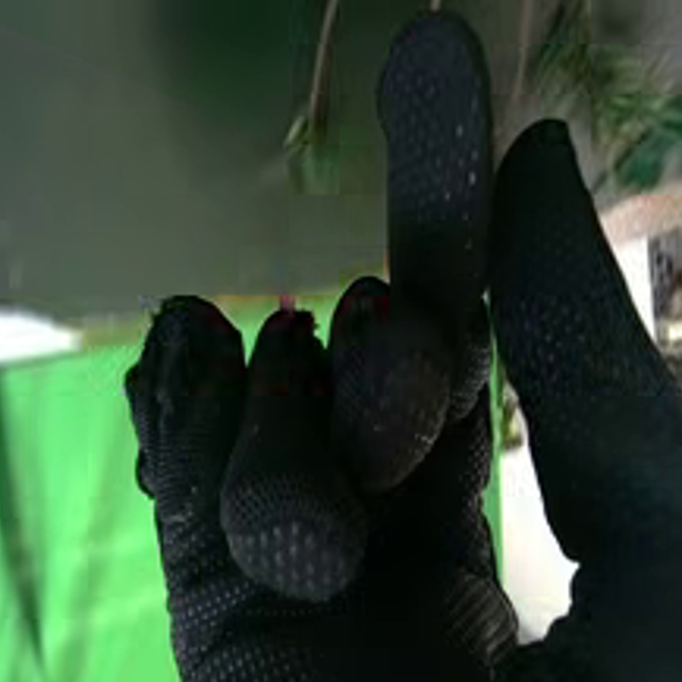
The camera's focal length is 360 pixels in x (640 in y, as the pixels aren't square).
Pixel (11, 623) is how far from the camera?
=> 101.8 cm
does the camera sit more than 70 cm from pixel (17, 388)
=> yes
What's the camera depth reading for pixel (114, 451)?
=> 112.8 cm
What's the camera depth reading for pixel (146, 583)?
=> 112.4 cm
